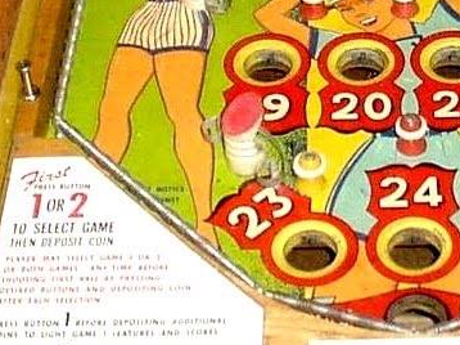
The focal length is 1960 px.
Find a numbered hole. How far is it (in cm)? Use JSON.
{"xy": [314, 251], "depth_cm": 123.6}
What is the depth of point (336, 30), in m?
1.352
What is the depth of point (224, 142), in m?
1.253
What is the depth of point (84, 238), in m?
1.196
